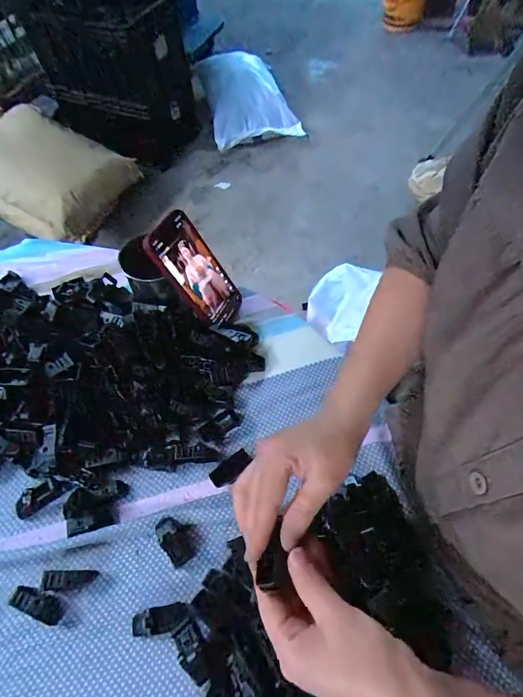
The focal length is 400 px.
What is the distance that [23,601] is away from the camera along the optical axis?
388mm

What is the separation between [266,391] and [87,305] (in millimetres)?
280

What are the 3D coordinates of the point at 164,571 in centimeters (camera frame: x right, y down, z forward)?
(-10.0, 23.1, 41.6)

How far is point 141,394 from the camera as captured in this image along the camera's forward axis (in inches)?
19.35

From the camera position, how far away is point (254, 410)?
0.51 m

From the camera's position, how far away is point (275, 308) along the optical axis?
59.9cm

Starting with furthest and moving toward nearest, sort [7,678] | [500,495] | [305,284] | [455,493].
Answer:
[305,284] → [7,678] → [455,493] → [500,495]

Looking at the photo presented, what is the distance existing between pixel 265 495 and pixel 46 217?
1.84 meters

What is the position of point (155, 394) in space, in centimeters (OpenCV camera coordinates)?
(-13.0, 5.7, 49.5)

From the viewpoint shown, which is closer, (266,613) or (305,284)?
(266,613)

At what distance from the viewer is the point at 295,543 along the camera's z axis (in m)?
0.28

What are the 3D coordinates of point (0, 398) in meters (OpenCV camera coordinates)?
(-0.314, 0.060, 0.484)

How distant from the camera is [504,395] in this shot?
21.6 cm

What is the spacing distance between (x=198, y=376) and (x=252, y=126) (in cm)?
203.6

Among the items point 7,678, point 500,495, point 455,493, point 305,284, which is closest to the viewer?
point 500,495

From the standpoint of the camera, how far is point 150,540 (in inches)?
16.98

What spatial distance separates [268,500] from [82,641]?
27.2 centimetres

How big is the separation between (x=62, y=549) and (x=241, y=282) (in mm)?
1451

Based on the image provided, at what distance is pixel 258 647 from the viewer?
0.35 meters

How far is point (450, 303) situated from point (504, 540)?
0.456ft

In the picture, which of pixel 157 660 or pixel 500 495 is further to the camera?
pixel 157 660

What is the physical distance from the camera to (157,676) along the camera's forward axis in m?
0.38
